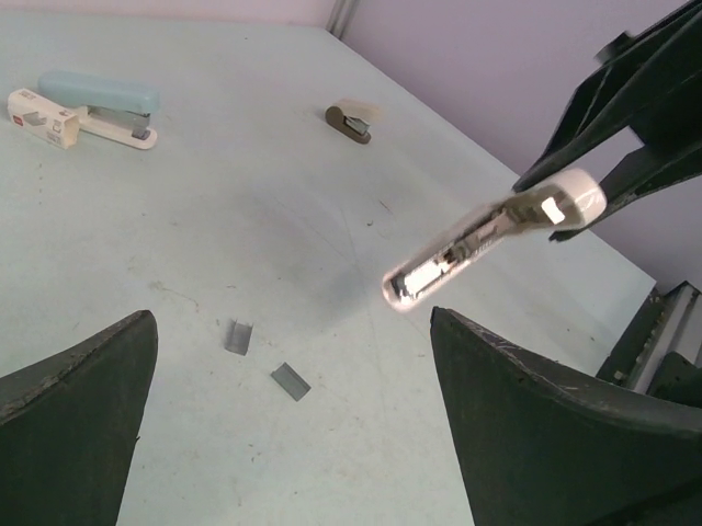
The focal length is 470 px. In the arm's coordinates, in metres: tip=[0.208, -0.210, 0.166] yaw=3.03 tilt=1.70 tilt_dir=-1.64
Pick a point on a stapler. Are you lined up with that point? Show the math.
Stapler: at (113, 104)
Spot straight below the gripper: (197, 504)
Error right in the image ≈ -0.131 m
Error up in the image ≈ 0.302 m
Image right, in the arm's axes = (cos(yaw), sin(yaw)) = (cos(3.03), sin(3.03)) = (-0.994, 0.111)
Image up, in the arm's axes = (-sin(yaw), cos(yaw)) = (-0.111, -0.994)
Move = error right · image right + error up · image up = -0.131 · (-0.994, 0.111) + 0.302 · (-0.111, -0.994) = (0.097, -0.315) m
Target = tip + move = (0.208, -0.210) + (0.097, -0.315) = (0.305, -0.525) m
Length of the move = √(0.097² + (-0.315)²) = 0.330 m
Lined up (within 0.02 m)? 0.330 ≥ 0.02, so no
